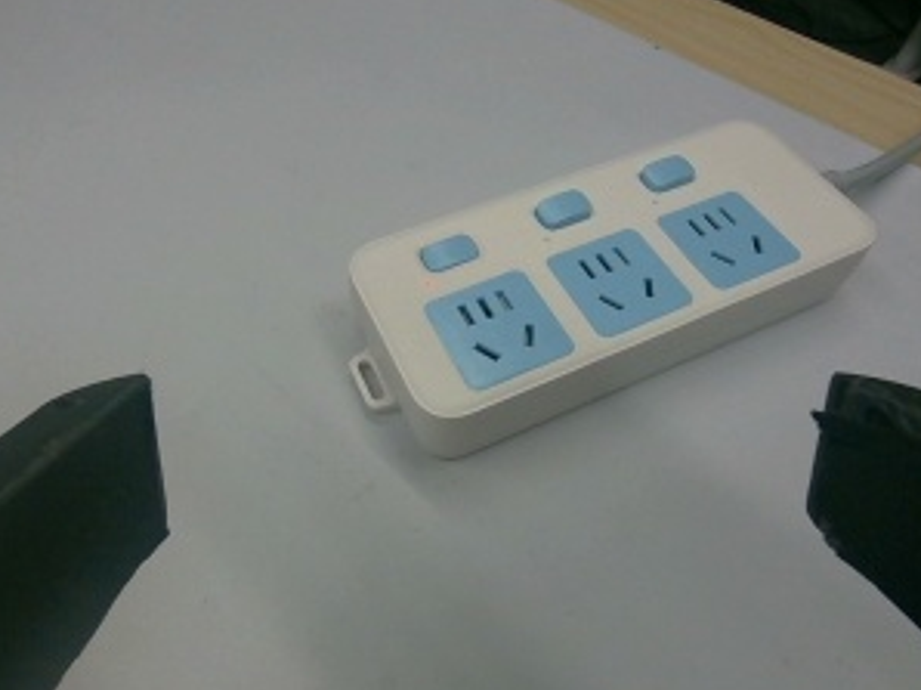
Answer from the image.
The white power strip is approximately 72 mm in width.
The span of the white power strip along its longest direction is 172 mm.
